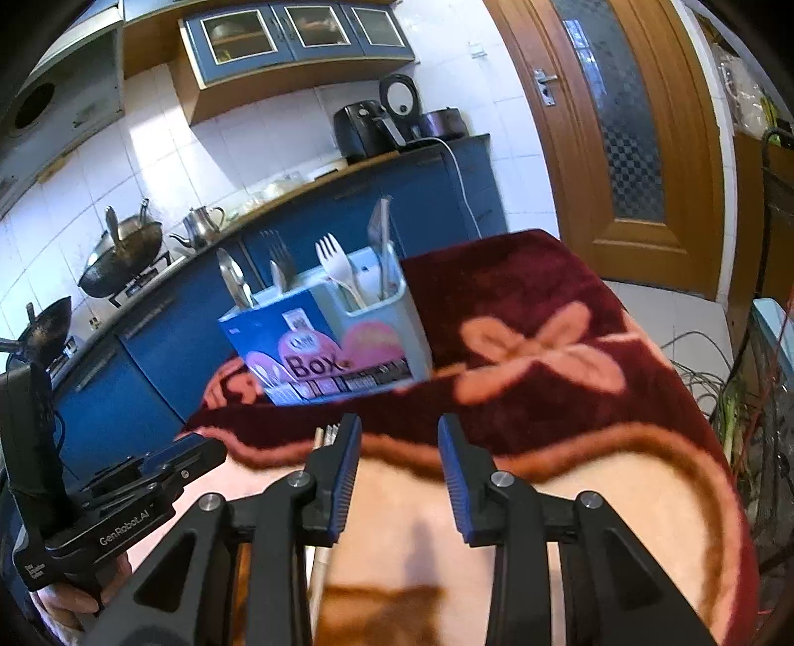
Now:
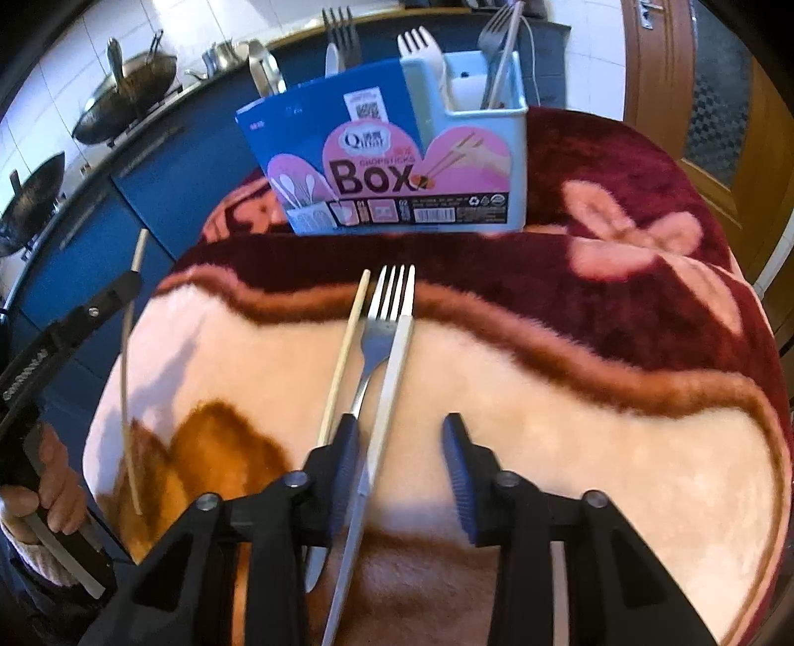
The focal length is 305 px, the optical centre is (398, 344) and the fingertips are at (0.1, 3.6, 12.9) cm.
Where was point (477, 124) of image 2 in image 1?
[370, 318]
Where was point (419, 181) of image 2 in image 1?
[344, 364]
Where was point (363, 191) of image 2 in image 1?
[311, 375]
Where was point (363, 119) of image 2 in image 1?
[298, 329]
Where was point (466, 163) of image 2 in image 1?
[369, 346]
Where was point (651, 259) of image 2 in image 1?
[526, 367]
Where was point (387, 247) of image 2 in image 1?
[333, 410]
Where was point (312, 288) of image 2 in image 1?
[287, 444]
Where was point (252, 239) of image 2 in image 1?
[244, 408]
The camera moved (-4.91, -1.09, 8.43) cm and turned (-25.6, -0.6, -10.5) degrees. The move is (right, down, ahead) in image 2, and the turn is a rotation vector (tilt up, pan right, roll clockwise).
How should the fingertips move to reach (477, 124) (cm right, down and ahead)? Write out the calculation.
Same point in image 1: (370, 318)
Lens distortion: too large to triangulate
Depth ≈ 12.7 cm
Right of the camera ≈ 4.2 cm
Down from the camera ≈ -11.7 cm
Offset = (right, down, depth) - fingertips = (4.2, -11.7, 12.7) - (0.1, 3.6, 12.9) = (4.1, -15.3, -0.2) cm
Would the fingertips close on that exact spot? no
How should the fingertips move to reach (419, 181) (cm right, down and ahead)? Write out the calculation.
Same point in image 1: (344, 364)
Lens distortion: large, but it mostly cancels out here
With the camera's turn undone = (344, 364) rotated by (25.6, 0.6, 10.5) degrees = (353, 211)
Disparity in x = 353 - 419 = -66 px
Pixels from centre = 353 - 398 = -45 px
Depth = (focal length × move right - pixels from centre × move ahead) / disparity = (305 × (-4.91) - (-45) × 8.43) / (-66) = (-1497.55 - (-379.35)) / (-66) = -1118.2 / (-66) = 16.9 cm
Right of the camera ≈ 1.3 cm
Down from the camera ≈ -10.0 cm
Offset = (right, down, depth) - fingertips = (1.3, -10.0, 16.9) - (0.1, 3.6, 12.9) = (1.2, -13.6, 4.0) cm
Would the fingertips close on that exact spot? no
